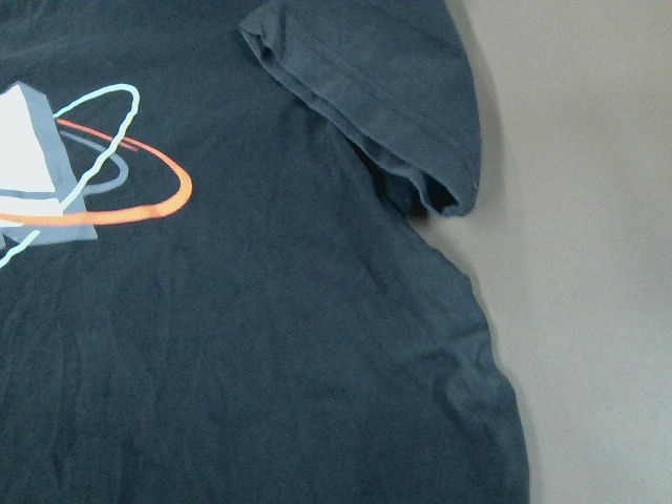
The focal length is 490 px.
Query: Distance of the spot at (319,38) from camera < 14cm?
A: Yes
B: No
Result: B: No
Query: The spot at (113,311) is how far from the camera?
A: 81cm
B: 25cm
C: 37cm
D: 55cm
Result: B: 25cm
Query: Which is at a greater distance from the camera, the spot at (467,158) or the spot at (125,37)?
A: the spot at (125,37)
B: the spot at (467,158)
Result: A: the spot at (125,37)
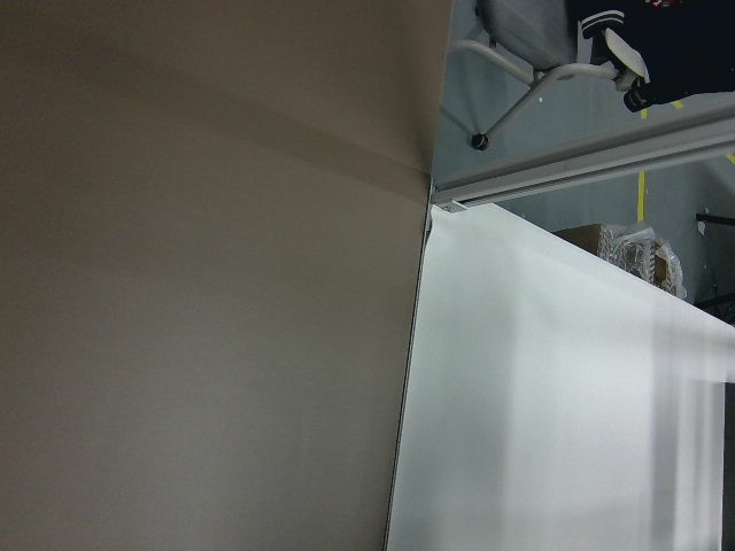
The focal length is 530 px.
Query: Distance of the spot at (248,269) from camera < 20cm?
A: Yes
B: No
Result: B: No
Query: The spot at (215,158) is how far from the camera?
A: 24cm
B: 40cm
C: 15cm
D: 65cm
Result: B: 40cm
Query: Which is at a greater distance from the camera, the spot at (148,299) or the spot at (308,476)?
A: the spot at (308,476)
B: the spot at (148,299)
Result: A: the spot at (308,476)
